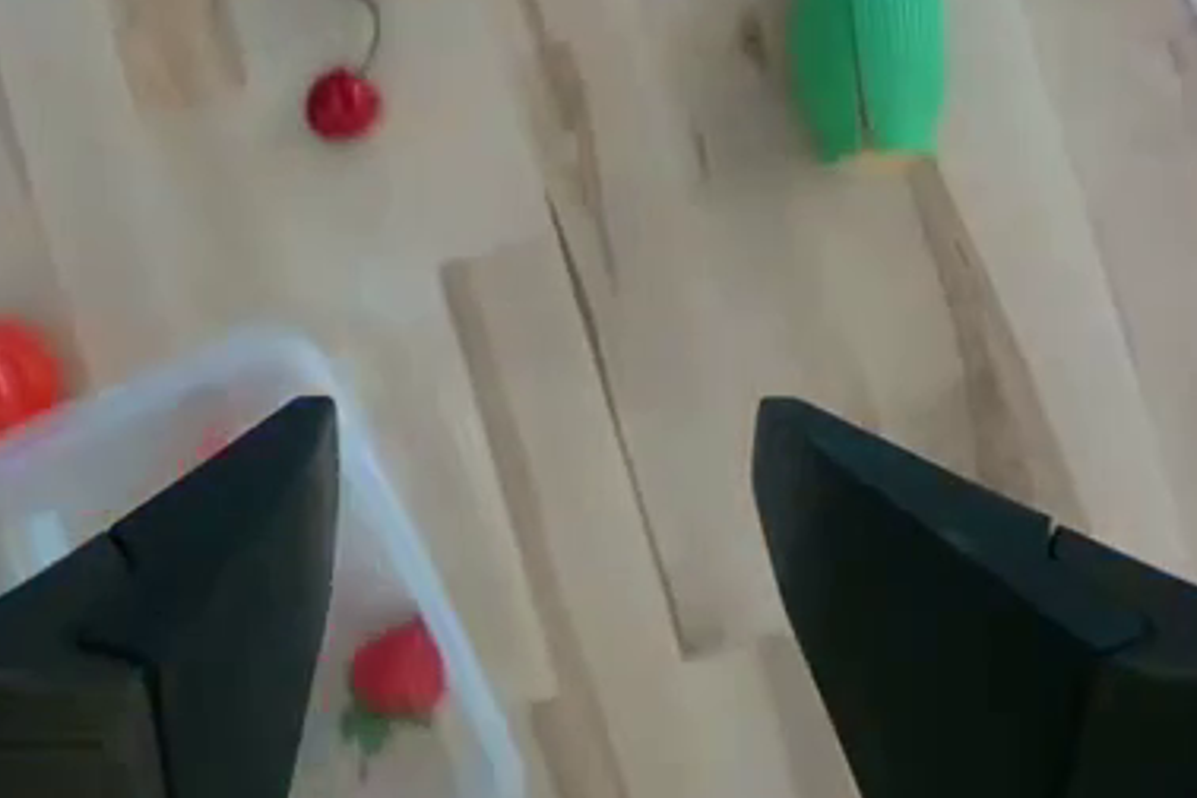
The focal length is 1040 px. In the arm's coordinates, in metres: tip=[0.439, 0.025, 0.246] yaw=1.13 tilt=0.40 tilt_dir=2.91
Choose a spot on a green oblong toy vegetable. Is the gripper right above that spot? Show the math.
Green oblong toy vegetable: pixel (866, 42)
Where the gripper would land: (571, 346)
Gap right in the image ≈ 0.091 m
Gap up in the image ≈ 0.097 m
Image right, in the arm's axes = (cos(yaw), sin(yaw)) = (cos(1.13), sin(1.13)) = (0.427, 0.904)
Image up, in the arm's axes = (-sin(yaw), cos(yaw)) = (-0.904, 0.427)
Move = gap right × image right + gap up × image up = 0.091 × (0.427, 0.904) + 0.097 × (-0.904, 0.427) = (-0.049, 0.124) m
Target = tip + move = (0.439, 0.025) + (-0.049, 0.124) = (0.390, 0.149) m
Distance to move = √((-0.049)² + 0.124²) = 0.133 m
Lined up (within 0.02 m)? 0.133 ≥ 0.02, so no
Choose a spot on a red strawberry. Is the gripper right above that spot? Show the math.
Red strawberry: pixel (394, 669)
Where the gripper would land: (571, 346)
Gap right in the image ≈ -0.061 m
Gap up in the image ≈ -0.113 m
Image right, in the arm's axes = (cos(yaw), sin(yaw)) = (cos(1.13), sin(1.13)) = (0.427, 0.904)
Image up, in the arm's axes = (-sin(yaw), cos(yaw)) = (-0.904, 0.427)
Move = gap right × image right + gap up × image up = -0.061 × (0.427, 0.904) + (-0.113) × (-0.904, 0.427) = (0.076, -0.103) m
Target = tip + move = (0.439, 0.025) + (0.076, -0.103) = (0.515, -0.078) m
Distance to move = √(0.076² + (-0.103)²) = 0.128 m
Lined up (within 0.02 m)? 0.128 ≥ 0.02, so no
